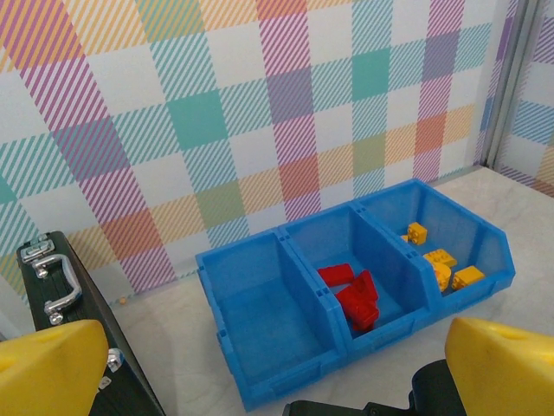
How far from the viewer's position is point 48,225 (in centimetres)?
56.3

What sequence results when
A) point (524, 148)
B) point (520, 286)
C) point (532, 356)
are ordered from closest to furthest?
point (532, 356), point (520, 286), point (524, 148)

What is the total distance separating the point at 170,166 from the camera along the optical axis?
0.599 meters

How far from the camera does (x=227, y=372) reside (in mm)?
518

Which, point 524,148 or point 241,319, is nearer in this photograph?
point 241,319

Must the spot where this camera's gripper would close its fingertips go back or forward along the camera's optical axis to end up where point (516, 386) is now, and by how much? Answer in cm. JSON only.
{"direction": "back", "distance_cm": 2.5}

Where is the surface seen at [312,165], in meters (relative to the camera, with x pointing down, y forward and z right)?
(-0.093, 0.717, 0.084)

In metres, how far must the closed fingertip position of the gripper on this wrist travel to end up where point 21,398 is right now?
0.056

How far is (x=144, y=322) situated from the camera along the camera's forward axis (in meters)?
0.615

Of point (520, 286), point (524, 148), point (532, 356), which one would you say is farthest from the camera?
point (524, 148)

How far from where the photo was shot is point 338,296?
21.45 inches

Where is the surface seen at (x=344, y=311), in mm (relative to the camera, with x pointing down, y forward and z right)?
(161, 533, 114)

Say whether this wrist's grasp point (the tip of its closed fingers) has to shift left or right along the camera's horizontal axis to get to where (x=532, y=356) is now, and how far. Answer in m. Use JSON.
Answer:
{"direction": "right", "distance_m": 0.051}

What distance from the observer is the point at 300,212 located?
0.767 metres

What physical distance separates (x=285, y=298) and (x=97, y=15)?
20.59 inches

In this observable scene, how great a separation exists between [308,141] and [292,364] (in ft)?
1.349

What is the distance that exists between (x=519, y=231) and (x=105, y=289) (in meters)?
0.834

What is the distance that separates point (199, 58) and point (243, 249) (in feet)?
1.050

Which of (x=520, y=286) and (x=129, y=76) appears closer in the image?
(x=129, y=76)

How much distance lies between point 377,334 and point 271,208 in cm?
34.3

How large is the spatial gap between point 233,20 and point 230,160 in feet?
0.765

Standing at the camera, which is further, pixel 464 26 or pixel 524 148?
pixel 524 148

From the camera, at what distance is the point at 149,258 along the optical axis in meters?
0.668

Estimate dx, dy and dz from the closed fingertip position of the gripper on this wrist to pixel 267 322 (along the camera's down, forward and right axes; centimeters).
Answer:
(15.8, 48.6, -1.0)

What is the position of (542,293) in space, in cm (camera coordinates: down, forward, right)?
(13.9, 55.7, 44.8)

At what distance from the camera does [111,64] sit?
49.0 centimetres

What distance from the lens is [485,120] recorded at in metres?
0.864
